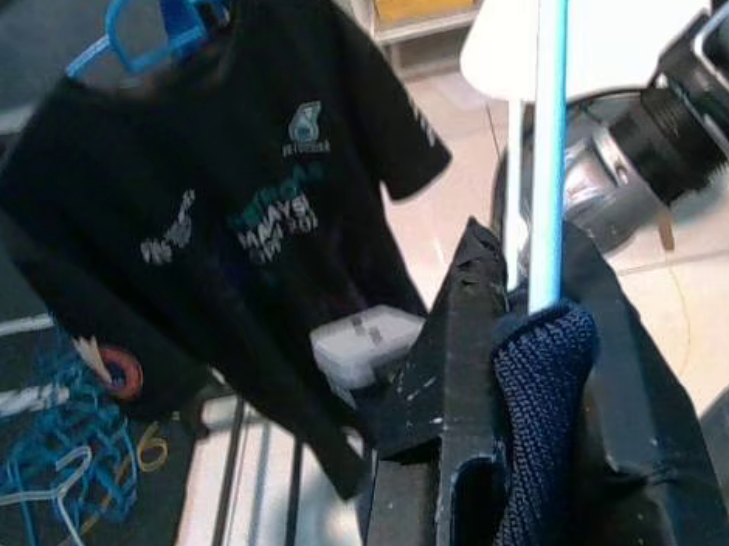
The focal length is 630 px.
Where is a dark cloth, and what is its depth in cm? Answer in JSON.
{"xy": [196, 219], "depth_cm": 62.5}
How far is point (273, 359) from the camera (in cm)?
73.1
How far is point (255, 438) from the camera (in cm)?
103.1
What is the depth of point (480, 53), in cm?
110.8
